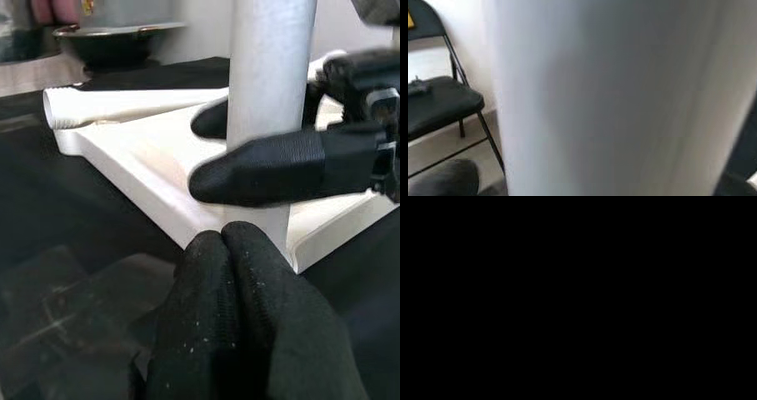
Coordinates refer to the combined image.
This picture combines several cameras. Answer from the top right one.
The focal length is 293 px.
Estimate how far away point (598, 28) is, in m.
0.040
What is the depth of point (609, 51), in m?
0.041
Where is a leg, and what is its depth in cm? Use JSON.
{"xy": [606, 132], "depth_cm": 4.7}
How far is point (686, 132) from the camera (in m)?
0.047
